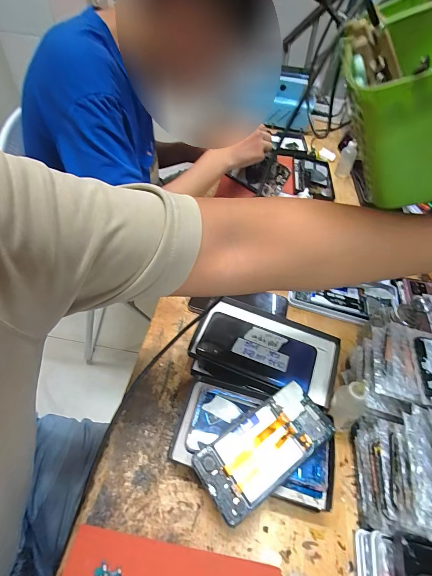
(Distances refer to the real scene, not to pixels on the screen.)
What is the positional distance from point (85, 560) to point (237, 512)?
149 mm

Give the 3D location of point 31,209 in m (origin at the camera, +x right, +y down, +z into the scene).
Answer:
(-0.117, -0.050, 0.196)

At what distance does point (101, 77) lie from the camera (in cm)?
46.9

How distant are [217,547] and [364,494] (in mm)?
161

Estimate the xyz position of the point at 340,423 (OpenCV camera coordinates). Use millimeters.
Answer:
(149, 162, 366)

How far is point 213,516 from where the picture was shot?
0.32 metres

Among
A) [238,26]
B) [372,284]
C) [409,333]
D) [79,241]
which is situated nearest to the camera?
[79,241]

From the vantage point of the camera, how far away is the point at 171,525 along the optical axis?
31.5 centimetres

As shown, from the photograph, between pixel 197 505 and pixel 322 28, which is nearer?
pixel 197 505

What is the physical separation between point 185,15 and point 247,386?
32.24 inches

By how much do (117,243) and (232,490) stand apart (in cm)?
26.6

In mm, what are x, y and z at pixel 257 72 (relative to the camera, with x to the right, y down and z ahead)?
(113, -582, 831)

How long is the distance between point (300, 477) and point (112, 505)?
200 millimetres

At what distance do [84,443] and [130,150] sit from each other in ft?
1.57

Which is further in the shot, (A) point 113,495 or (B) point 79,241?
(A) point 113,495

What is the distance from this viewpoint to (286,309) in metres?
0.50

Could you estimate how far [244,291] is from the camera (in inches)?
11.60

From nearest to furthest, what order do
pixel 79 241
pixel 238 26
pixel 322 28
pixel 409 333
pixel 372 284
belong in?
pixel 79 241, pixel 409 333, pixel 372 284, pixel 238 26, pixel 322 28

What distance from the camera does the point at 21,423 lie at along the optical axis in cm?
27.9

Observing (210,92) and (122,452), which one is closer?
(122,452)

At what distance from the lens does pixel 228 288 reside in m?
0.29

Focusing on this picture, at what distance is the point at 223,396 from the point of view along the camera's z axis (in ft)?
1.25

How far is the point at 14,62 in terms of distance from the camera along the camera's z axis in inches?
40.56
